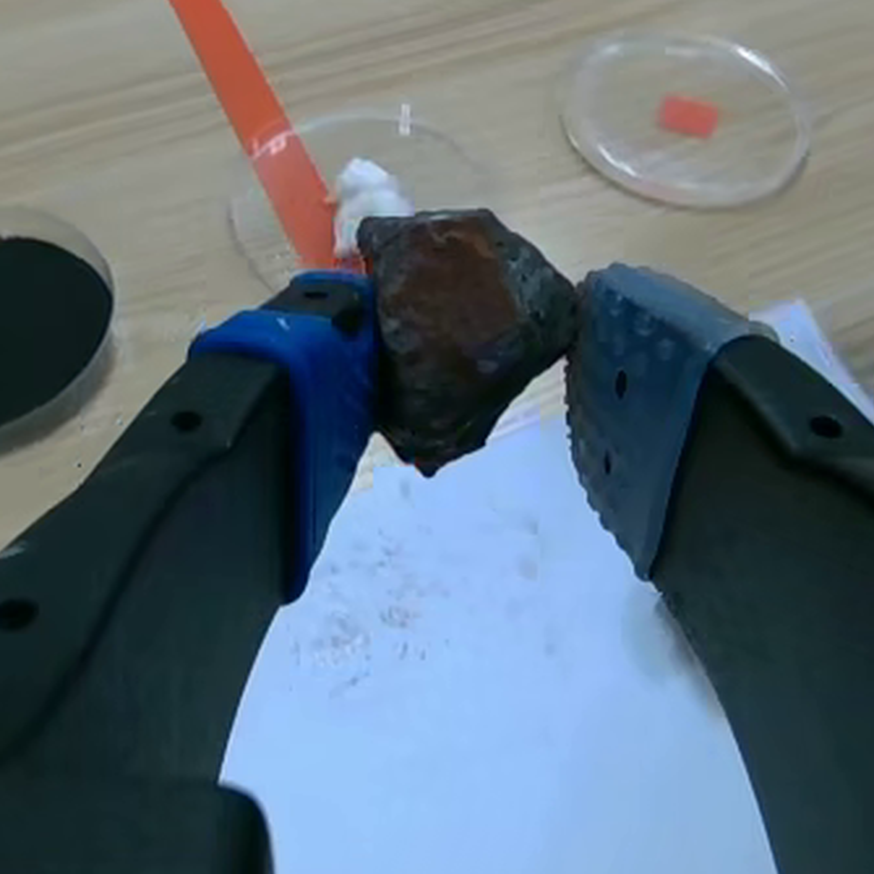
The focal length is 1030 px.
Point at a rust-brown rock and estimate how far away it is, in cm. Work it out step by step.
Location: (473, 306)
Endpoints: (386, 347), (575, 326)
Span in pixels = sqrt((575 - 386)**2 + (347 - 326)**2) = 190 px
Real span ~ 2.5 cm
Depth = focal length * real span / span in pixels = 1030 * 2.5 / 190 = 13.6 cm
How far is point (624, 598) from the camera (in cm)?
26.5
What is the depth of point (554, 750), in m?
0.242
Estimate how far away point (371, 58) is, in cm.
39.9
